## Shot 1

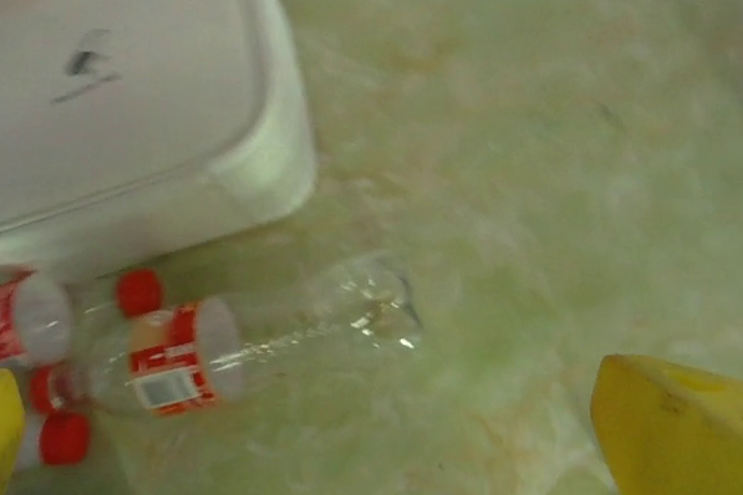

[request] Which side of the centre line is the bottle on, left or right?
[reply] left
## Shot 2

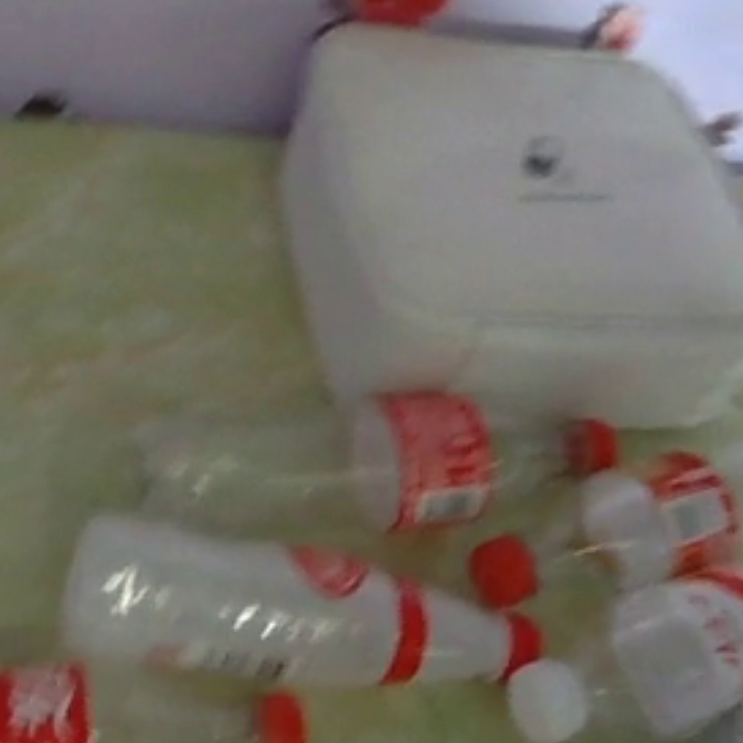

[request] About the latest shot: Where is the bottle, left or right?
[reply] left
